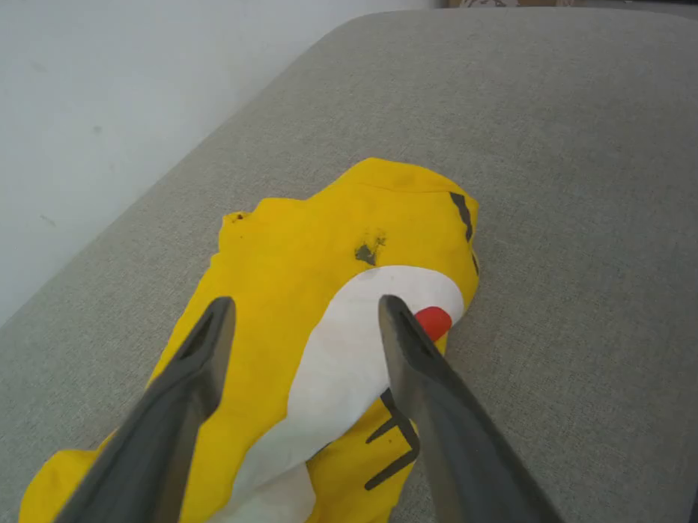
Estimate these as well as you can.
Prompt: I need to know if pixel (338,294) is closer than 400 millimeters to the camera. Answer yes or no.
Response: Yes

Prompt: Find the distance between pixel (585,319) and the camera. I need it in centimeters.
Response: 21.9 centimeters

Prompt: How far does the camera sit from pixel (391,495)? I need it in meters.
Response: 0.173 meters

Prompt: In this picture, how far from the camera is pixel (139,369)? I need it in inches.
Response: 8.9 inches

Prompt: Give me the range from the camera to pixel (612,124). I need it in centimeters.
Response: 30.8 centimeters

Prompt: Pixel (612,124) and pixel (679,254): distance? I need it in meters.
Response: 0.129 meters

